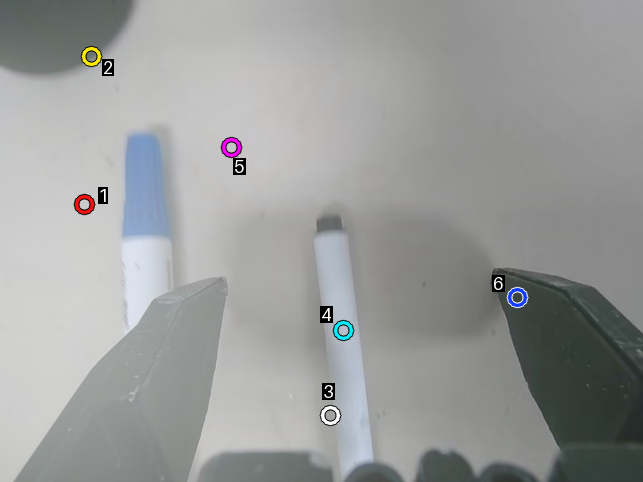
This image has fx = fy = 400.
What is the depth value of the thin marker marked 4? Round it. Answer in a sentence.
Seen from the camera, the thin marker marked 4 lies at a depth of 10 centimetres.
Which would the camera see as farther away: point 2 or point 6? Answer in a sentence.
Of point 2 and point 6, the more remote from the camera is point 2.
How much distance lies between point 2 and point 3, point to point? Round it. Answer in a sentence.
The distance separating point 2 and point 3 is roughly 13 centimetres.
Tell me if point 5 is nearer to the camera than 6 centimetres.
No
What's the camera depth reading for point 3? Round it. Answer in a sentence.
Point 3 lies at roughly 11 centimetres from the camera.
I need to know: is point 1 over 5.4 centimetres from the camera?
Yes
